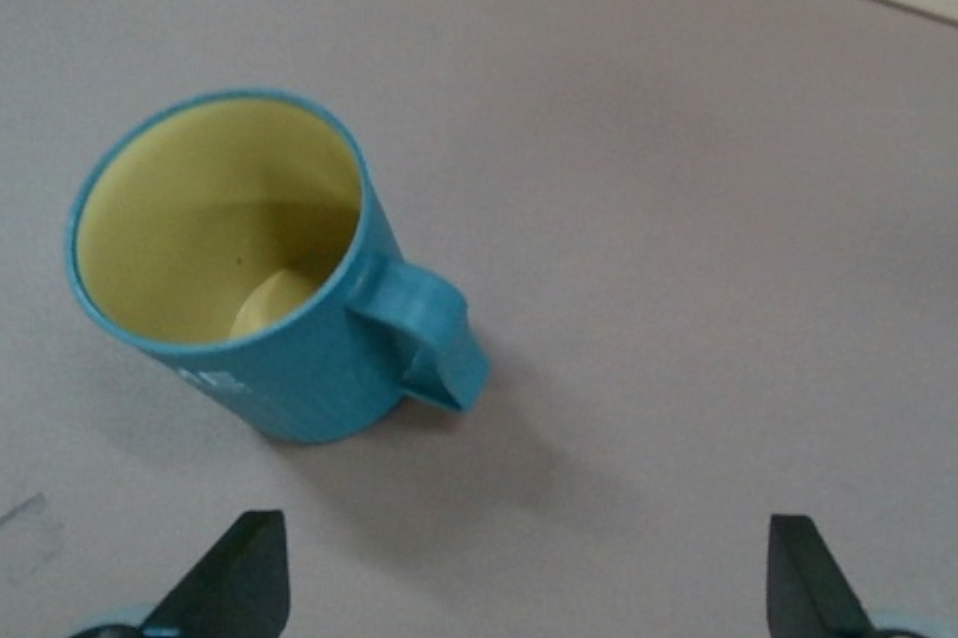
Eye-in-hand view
Q: Laying a cloth over one half of the frame, right or left, which half leaves the cup covered?
A: Left.
Q: A hand reaching in from which edge of the photo is less likely to knock the cup, left or right?
A: Right.
